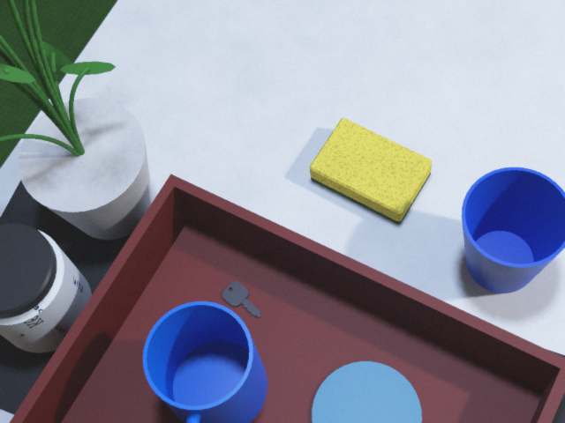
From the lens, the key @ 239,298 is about 82.3 centimetres away.
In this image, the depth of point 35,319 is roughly 74.7 centimetres.
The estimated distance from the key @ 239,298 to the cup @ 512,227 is 25.9 centimetres.
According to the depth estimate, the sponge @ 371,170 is 84.2 centimetres from the camera.
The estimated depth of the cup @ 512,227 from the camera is 82.1 centimetres.
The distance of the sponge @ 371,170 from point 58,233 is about 31.0 centimetres.
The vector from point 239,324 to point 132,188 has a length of 16.3 centimetres.
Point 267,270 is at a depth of 83.5 centimetres.
